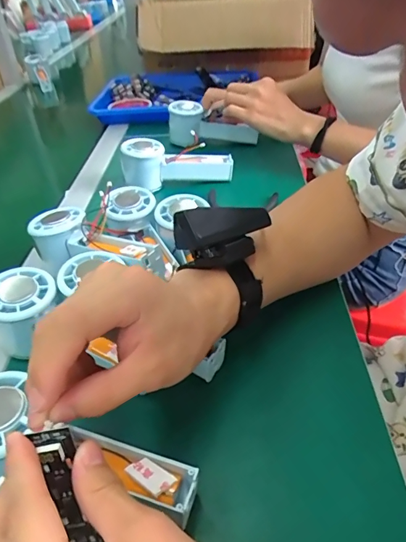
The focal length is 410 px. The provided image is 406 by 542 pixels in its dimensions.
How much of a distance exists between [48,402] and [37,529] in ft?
0.169

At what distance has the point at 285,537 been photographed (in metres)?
0.252

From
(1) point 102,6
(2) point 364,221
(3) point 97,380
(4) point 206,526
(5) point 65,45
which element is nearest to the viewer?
(3) point 97,380

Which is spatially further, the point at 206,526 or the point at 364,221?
the point at 364,221

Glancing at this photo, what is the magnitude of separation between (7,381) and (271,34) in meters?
0.906

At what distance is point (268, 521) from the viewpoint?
25.7cm

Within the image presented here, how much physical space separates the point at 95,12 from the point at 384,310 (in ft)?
7.176

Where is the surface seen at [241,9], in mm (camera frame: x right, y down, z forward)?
(81, -552, 875)

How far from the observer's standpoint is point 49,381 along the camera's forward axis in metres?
0.194

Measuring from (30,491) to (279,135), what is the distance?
0.528m

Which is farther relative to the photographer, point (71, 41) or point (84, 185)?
point (71, 41)

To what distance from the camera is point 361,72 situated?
58.0 cm

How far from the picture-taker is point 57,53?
1.461m

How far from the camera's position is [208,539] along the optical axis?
0.246 m

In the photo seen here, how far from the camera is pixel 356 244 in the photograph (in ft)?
1.282

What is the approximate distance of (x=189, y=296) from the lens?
0.266 meters

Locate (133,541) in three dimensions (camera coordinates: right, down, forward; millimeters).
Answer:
(-29, 112, 171)

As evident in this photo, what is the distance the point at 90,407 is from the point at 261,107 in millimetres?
481

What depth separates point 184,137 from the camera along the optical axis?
69.3cm

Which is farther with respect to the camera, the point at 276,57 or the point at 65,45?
the point at 65,45

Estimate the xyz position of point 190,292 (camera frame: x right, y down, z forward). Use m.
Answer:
(-0.008, 0.014, 0.277)

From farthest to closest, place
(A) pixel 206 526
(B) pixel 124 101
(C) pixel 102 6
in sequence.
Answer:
(C) pixel 102 6 > (B) pixel 124 101 > (A) pixel 206 526

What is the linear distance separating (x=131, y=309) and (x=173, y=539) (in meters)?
0.105
